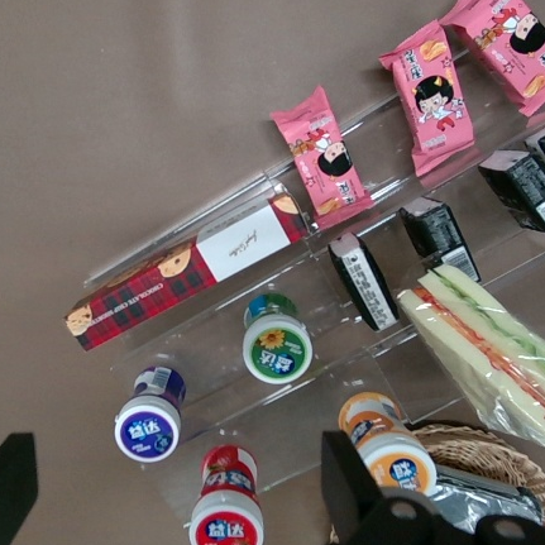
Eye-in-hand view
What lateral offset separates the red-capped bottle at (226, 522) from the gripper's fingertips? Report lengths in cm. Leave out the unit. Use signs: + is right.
+1.8
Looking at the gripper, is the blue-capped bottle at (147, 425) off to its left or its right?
left
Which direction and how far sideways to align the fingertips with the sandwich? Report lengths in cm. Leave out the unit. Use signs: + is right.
+21.2
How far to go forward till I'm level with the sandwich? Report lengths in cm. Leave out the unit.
17.4
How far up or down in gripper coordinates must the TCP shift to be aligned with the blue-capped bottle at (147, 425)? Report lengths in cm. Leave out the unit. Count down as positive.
+10.9
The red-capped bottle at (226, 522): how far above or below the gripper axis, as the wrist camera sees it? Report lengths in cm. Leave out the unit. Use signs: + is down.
+15.6
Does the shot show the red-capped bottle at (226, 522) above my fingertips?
no
